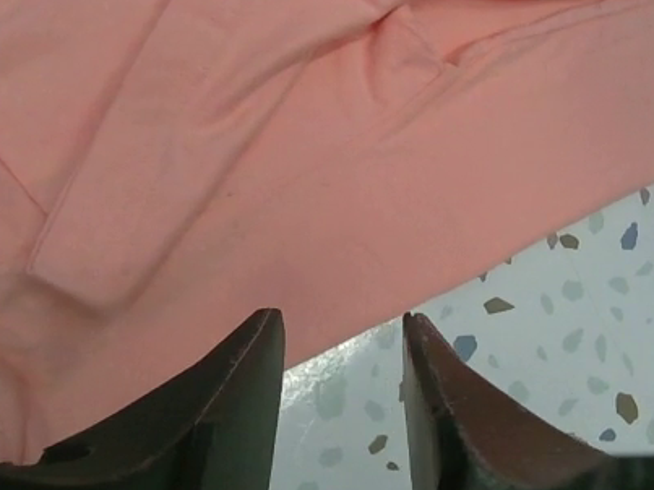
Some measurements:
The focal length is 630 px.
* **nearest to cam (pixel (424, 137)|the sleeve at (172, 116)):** the sleeve at (172, 116)
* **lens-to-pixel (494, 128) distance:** 326 millimeters
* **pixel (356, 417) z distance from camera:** 281 millimeters
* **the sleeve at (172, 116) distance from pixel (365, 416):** 153 millimeters
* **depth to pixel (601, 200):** 352 millimeters
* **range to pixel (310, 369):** 276 millimeters
